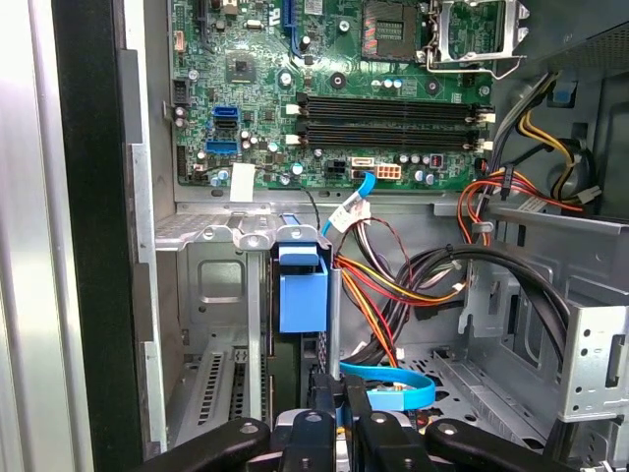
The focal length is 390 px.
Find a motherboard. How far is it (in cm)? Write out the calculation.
Pixel: (315, 92)
Opposite edges: (172, 95), (489, 95)
Apparent size = 489 - 172 = 317 px
True size ~ 24.5 cm
Distance = focal length * true size / apparent size = 390 * 24.5 / 317 = 30.1 cm
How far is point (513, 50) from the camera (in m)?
0.28
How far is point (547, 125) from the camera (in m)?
0.33
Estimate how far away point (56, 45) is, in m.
0.13
